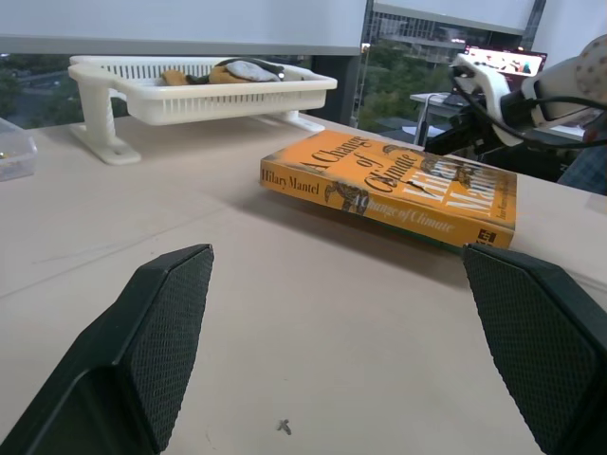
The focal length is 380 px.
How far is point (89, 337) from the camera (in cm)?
6.2
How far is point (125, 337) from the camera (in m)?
0.06
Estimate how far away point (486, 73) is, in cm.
40.1
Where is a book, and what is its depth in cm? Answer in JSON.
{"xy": [388, 184], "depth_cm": 36.1}
